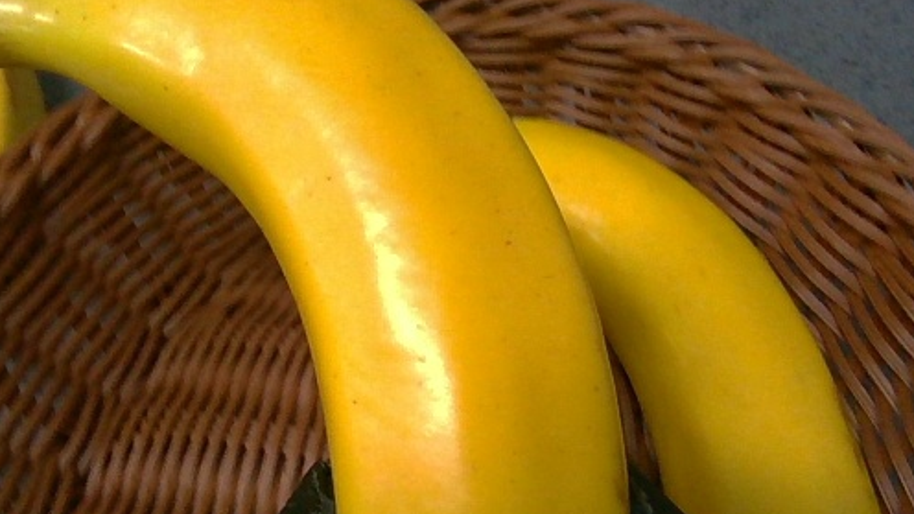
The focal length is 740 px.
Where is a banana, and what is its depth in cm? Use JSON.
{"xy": [710, 338], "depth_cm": 16.2}
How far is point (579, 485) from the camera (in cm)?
7.7
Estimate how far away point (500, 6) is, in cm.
20.5
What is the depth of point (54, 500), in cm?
18.7
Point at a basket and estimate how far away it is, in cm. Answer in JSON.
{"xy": [56, 415], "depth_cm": 19.0}
